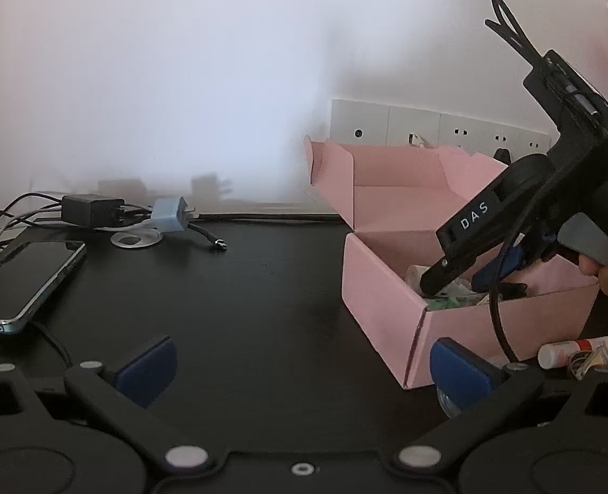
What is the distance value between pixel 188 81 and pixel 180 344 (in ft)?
1.167

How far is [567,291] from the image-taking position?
0.231 m

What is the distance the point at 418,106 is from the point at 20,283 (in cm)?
54.4

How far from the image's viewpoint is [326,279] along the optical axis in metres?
0.362

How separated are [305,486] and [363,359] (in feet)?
0.679

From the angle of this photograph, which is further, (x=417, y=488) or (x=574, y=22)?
(x=574, y=22)

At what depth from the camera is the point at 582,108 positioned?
0.154 m

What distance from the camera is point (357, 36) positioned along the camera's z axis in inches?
19.29

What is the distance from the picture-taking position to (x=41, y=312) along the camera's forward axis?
0.257 m

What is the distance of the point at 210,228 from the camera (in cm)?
45.9

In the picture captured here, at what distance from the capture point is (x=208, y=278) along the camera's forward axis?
34.3 centimetres

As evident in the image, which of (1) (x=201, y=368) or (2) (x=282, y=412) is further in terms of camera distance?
(1) (x=201, y=368)

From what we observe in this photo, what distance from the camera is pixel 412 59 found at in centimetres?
51.8

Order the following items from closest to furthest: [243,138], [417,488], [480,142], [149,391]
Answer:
[417,488] → [149,391] → [243,138] → [480,142]

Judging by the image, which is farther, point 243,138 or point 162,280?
point 243,138

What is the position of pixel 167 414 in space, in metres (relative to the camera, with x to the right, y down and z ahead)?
(-0.073, 0.090, 0.192)

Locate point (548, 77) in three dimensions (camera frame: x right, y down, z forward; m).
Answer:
(0.131, -0.091, 0.170)

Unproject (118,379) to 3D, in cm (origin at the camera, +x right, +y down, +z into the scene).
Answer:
(-4.9, 3.5, 9.3)

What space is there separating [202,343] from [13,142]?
0.428m

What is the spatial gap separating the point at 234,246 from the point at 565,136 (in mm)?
326

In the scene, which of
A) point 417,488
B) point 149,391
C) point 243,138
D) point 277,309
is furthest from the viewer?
point 243,138

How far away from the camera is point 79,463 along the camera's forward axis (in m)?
0.051

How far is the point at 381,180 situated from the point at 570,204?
0.833ft
